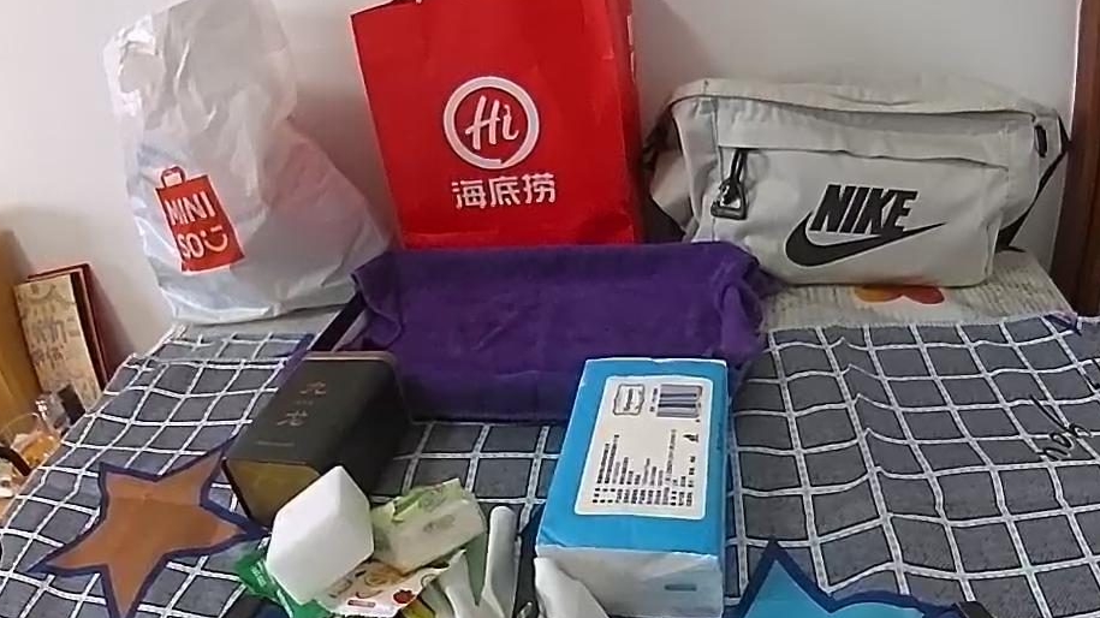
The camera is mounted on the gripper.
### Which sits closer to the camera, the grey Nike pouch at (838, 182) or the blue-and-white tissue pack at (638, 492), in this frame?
the blue-and-white tissue pack

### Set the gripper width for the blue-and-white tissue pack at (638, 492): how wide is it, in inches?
4 in

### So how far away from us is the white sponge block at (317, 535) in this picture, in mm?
338 mm

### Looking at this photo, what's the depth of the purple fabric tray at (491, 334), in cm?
61 cm

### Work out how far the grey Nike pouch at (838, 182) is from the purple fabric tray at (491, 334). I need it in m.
0.32 m

